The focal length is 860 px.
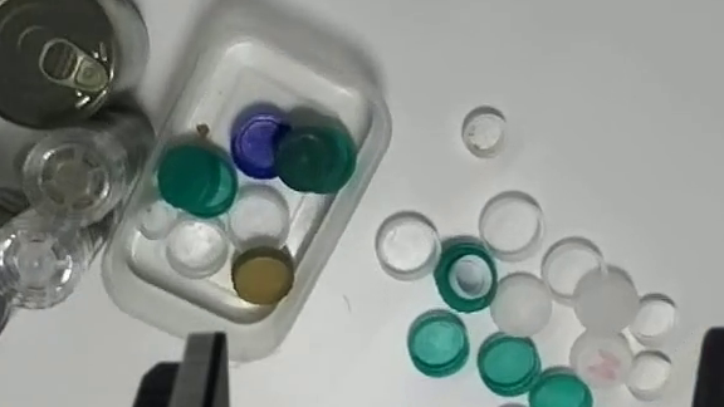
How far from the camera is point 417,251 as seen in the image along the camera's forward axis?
551mm

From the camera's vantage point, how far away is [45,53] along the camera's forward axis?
40.5cm

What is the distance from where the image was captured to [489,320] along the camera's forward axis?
1.854 ft

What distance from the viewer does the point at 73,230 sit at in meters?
0.411

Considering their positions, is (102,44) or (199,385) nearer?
(199,385)

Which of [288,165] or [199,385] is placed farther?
[288,165]

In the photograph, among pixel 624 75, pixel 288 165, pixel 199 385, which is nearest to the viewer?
pixel 199 385

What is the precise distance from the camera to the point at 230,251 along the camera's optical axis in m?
0.536

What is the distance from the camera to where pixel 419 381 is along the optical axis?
1.871 ft

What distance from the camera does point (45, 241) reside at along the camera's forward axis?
40.2 centimetres

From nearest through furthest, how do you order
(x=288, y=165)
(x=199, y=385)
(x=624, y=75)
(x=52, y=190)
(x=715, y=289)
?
(x=199, y=385)
(x=52, y=190)
(x=288, y=165)
(x=624, y=75)
(x=715, y=289)

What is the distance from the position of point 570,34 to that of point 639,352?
0.693 ft

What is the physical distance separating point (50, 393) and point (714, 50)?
469mm

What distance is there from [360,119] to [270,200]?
2.89 inches

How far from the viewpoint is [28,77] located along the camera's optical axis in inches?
15.95

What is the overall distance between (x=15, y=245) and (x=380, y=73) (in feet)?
0.781

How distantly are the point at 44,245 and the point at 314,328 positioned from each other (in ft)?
0.674

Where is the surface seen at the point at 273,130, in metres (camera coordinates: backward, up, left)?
(-0.515, 0.043, 0.054)

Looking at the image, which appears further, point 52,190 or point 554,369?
point 554,369

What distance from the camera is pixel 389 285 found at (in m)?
0.554

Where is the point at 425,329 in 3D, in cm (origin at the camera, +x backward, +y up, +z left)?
(-56.1, -8.3, -4.1)

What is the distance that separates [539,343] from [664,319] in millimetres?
82

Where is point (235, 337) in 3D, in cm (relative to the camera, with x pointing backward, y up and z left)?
(-55.0, -8.7, 8.2)
